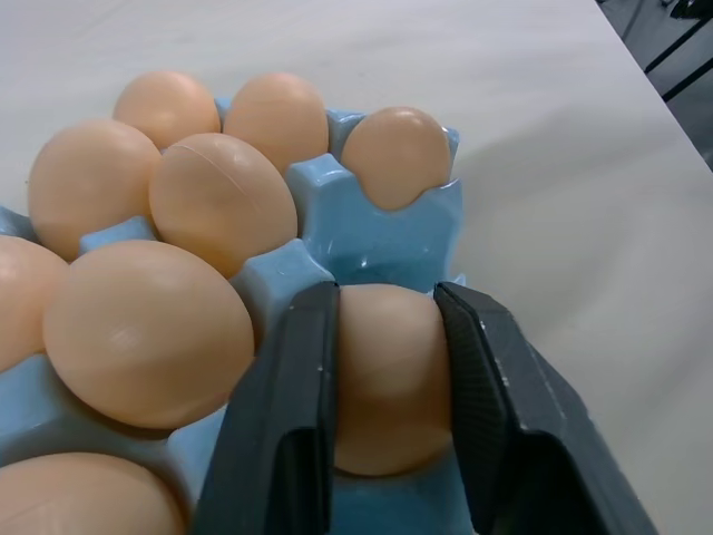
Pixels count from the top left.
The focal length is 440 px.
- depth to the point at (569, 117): 23.9 cm
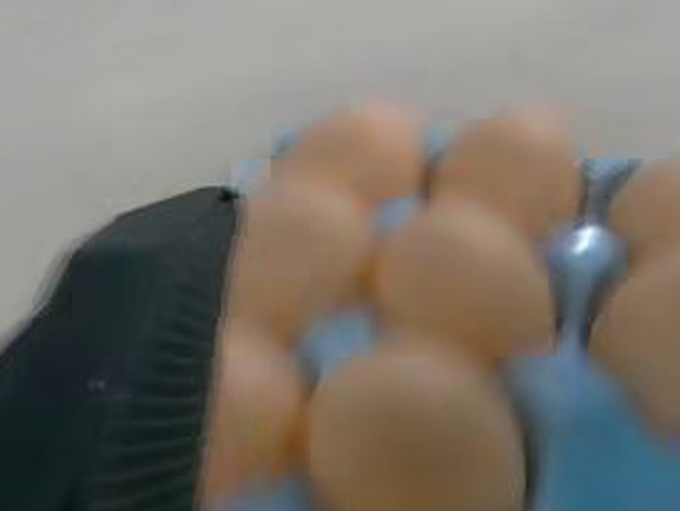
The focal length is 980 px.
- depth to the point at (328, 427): 17.8 cm
